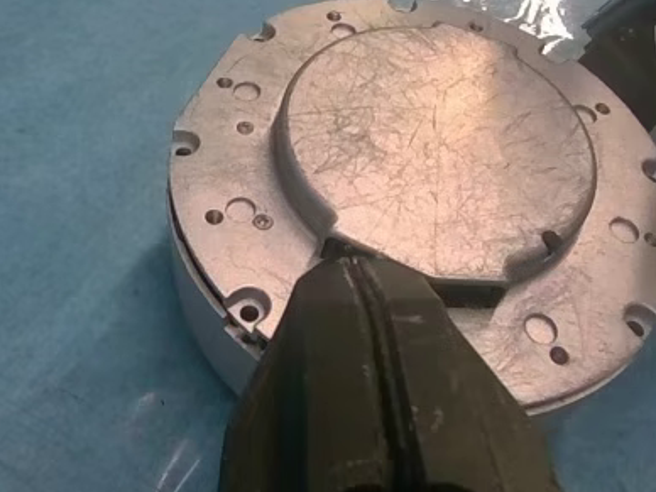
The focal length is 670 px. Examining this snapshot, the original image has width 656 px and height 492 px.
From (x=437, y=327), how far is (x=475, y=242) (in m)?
0.04

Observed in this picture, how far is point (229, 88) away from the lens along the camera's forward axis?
126 millimetres

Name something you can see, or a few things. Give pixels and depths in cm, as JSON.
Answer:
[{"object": "lid", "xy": [433, 156], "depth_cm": 11.5}]

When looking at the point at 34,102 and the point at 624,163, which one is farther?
the point at 34,102

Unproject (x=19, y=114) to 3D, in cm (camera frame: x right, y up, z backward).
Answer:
(-8.0, 3.4, -16.7)

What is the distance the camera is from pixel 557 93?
12.9 centimetres

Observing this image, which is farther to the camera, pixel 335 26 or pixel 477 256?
pixel 335 26

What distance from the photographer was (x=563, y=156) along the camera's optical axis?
0.12 meters

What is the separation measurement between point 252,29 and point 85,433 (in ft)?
0.44

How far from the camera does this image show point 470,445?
0.06 meters

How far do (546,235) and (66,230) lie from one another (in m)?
0.10

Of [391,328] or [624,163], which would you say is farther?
[624,163]

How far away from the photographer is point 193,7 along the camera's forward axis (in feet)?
0.68

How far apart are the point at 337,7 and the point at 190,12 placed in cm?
8.1

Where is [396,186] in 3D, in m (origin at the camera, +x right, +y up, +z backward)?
(0.011, 0.010, -0.110)

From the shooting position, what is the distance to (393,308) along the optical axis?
79 millimetres

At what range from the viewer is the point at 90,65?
0.18 m

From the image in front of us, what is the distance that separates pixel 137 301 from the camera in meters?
0.14
